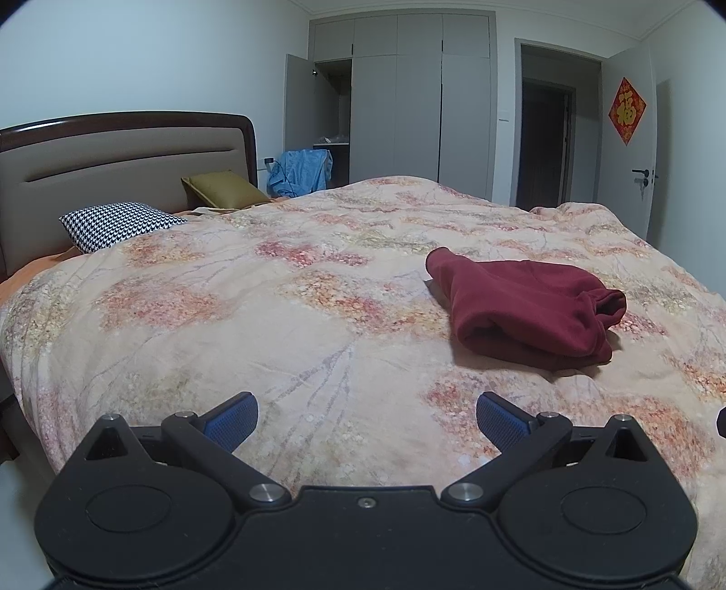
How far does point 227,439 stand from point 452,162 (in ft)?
9.850

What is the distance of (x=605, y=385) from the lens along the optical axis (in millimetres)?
287

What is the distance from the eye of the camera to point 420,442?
22.7 centimetres

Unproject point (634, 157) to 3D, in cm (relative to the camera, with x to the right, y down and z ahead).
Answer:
(194.1, -114.0, 169.8)

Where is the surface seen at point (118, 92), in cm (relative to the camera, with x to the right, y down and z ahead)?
(-130.5, -116.3, 112.5)

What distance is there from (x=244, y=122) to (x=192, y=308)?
6.678ft

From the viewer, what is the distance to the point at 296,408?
0.251 metres

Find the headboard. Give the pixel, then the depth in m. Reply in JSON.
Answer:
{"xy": [123, 154], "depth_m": 1.138}

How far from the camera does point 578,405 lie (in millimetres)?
263

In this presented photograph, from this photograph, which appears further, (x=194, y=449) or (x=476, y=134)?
(x=476, y=134)

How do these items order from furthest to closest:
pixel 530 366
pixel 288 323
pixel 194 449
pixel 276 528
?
pixel 288 323 → pixel 530 366 → pixel 194 449 → pixel 276 528

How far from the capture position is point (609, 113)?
1.918m

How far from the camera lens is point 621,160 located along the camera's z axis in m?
1.878

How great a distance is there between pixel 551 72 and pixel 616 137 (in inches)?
63.38

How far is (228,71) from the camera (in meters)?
1.808

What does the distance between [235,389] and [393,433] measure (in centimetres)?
13.6

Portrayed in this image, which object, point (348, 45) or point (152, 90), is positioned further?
point (348, 45)

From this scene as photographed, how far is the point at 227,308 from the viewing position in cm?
40.4
